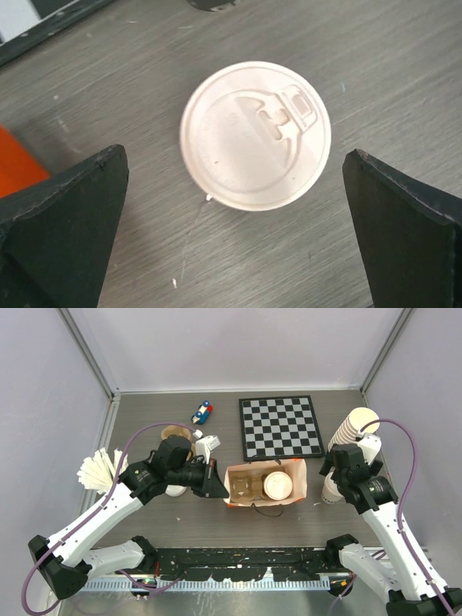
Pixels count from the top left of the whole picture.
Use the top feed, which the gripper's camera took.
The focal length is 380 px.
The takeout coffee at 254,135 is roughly 0.088 metres across.
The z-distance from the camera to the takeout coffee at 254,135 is 0.216 metres.
